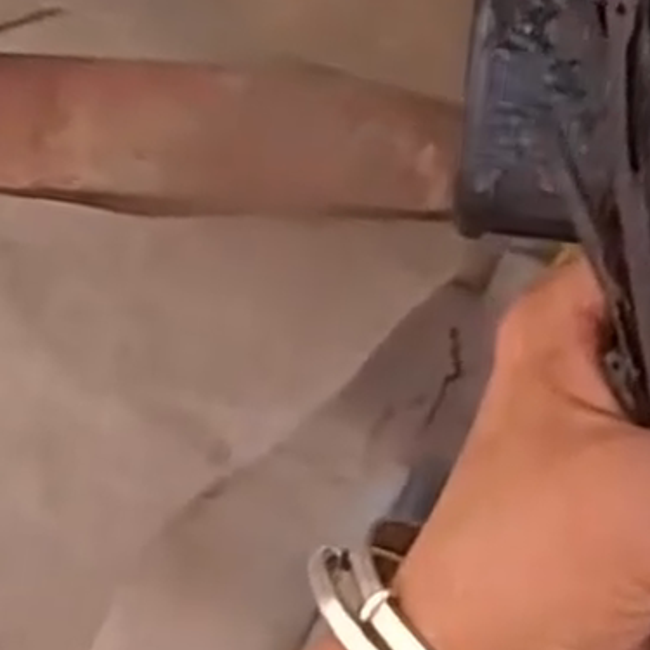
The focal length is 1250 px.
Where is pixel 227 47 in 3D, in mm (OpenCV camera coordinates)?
(-26, -75, 347)

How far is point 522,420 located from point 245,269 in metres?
0.667

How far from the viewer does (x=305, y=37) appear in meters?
0.338

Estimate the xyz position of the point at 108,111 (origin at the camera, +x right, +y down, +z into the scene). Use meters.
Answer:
(-0.060, -0.060, 0.360)

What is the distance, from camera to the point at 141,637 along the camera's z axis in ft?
0.969

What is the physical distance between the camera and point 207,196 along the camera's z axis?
367 millimetres

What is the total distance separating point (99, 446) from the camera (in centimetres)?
91.0

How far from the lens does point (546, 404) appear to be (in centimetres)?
22.4

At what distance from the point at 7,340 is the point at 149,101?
0.581 metres

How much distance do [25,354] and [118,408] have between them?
0.247 feet

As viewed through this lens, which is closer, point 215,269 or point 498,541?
point 498,541

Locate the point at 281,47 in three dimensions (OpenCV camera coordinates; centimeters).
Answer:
(-1.1, -7.5, 34.2)

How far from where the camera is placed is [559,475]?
0.210 meters

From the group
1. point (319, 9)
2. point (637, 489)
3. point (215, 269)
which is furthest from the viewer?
point (215, 269)

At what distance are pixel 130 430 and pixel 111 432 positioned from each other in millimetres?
14

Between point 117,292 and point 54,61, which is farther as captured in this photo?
point 117,292

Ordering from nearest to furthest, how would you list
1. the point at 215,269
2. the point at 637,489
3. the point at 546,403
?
the point at 637,489 → the point at 546,403 → the point at 215,269

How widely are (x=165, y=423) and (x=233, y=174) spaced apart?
56.2 cm

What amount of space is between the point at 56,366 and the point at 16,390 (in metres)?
0.033

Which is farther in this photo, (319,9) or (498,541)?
(319,9)

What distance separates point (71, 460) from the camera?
2.987ft

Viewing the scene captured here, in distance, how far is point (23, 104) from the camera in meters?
0.361

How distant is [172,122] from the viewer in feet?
1.175
